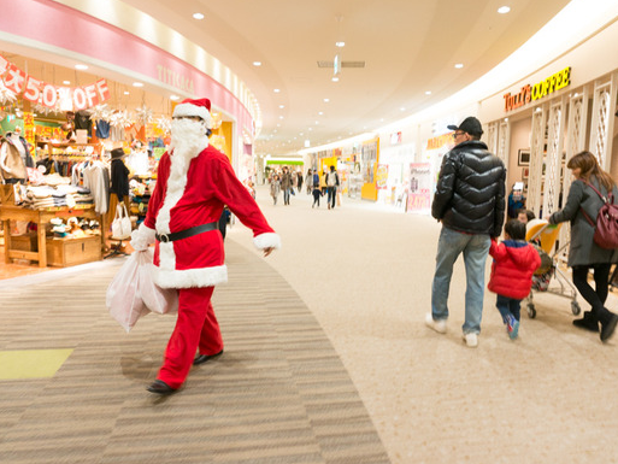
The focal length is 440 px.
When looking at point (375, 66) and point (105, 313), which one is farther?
point (375, 66)

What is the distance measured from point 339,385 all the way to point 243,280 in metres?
2.81

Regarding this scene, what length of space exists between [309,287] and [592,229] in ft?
9.19

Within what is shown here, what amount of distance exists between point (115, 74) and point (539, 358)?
6250mm

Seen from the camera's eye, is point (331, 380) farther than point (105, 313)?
No

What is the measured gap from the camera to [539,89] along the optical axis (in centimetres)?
760

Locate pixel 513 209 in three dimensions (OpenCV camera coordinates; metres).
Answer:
(4.13, -0.46, 8.87)

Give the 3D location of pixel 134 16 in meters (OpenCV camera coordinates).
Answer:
(-2.61, -3.23, 6.74)

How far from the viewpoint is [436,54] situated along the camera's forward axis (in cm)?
847

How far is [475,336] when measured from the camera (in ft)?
10.8

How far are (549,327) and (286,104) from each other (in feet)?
43.0

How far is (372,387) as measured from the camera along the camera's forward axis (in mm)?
2645

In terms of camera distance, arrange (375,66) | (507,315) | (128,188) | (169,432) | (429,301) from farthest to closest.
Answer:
(375,66) → (128,188) → (429,301) → (507,315) → (169,432)

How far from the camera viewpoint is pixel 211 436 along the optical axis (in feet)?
6.99

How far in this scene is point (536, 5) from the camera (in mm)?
5942

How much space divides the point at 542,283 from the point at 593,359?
3.28 ft

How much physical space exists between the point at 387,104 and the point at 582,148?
8899 mm

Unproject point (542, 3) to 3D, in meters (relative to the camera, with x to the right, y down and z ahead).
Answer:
(3.11, -3.05, 5.85)

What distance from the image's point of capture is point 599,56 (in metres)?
5.80

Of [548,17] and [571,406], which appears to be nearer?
[571,406]

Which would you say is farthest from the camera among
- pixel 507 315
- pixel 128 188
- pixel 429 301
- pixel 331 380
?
pixel 128 188

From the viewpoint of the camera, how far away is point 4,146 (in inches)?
256

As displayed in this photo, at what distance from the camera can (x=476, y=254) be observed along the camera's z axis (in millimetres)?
3269
